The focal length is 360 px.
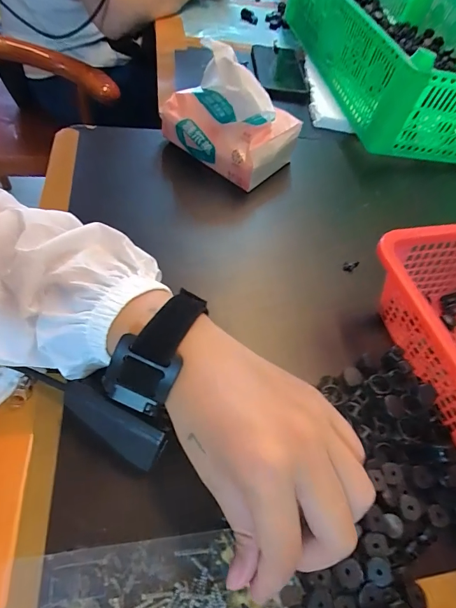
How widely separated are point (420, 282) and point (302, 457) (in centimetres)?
24.2

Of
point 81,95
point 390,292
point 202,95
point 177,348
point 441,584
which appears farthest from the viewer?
point 81,95

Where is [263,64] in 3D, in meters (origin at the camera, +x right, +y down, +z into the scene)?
(0.067, -0.449, 0.665)

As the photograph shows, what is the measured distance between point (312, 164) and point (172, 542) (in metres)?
0.470

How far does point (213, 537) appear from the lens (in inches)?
8.40

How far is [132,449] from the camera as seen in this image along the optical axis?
216 millimetres

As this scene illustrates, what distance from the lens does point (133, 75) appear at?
814mm

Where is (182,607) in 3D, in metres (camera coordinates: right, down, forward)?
(-0.024, 0.162, 0.190)

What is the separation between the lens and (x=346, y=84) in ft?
1.753

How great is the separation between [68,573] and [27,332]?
0.456ft

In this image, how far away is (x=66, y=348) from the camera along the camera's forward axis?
225 mm

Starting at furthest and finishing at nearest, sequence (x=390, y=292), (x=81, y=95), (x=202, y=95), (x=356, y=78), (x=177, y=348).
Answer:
(x=81, y=95), (x=356, y=78), (x=202, y=95), (x=390, y=292), (x=177, y=348)

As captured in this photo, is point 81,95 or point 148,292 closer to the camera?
point 148,292

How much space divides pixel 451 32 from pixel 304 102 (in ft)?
1.194

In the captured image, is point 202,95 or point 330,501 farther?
point 202,95

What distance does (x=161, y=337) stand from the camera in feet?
0.635

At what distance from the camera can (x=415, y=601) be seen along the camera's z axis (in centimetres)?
20.2

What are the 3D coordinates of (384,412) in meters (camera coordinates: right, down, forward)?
(0.112, 0.077, 0.253)

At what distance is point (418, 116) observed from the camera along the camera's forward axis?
432 mm

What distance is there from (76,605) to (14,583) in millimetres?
35

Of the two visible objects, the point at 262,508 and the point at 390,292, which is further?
the point at 390,292

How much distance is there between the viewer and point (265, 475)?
0.508ft

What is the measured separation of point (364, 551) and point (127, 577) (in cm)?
13.5
